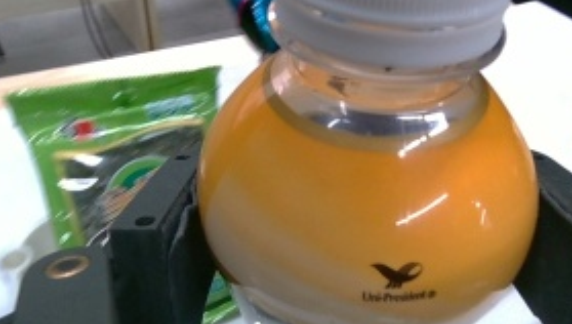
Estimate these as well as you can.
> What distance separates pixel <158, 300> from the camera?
Its depth is about 74 millimetres.
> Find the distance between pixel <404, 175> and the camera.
Pixel <404, 175> sits about 62 millimetres away.
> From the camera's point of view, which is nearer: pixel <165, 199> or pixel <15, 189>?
The closer one is pixel <165, 199>.
